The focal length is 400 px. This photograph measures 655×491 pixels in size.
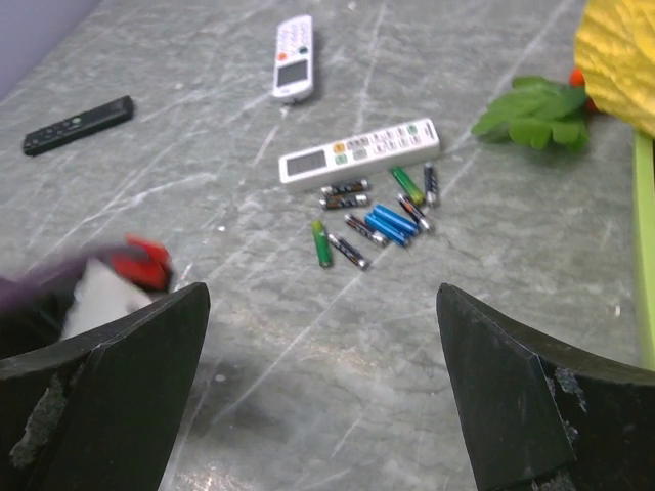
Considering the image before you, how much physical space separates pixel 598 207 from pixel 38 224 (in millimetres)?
564

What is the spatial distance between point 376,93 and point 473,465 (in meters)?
0.393

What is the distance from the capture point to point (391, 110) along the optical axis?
1.362ft

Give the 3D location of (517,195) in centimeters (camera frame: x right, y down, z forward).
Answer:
(15.1, -3.9, 33.3)

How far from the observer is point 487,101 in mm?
391

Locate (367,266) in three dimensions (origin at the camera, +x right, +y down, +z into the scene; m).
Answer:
(0.027, 0.019, 0.331)

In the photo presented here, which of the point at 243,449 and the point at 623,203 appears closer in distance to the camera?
the point at 243,449

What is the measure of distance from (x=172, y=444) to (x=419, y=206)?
0.900 ft

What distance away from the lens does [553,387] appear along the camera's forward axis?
2.73 inches

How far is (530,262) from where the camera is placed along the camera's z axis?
30.2 cm

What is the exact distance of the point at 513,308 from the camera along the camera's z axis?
0.288 m

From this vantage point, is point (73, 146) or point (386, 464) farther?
point (73, 146)

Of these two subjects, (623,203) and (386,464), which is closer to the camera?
(386,464)

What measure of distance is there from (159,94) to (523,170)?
0.457 meters

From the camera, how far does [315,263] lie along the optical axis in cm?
34.5

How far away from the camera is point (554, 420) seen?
0.069 m

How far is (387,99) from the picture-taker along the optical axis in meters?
0.425

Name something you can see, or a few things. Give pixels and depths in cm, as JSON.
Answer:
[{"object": "slim white remote", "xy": [358, 150], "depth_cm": 37.1}, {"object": "batteries", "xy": [374, 220], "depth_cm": 34.1}]
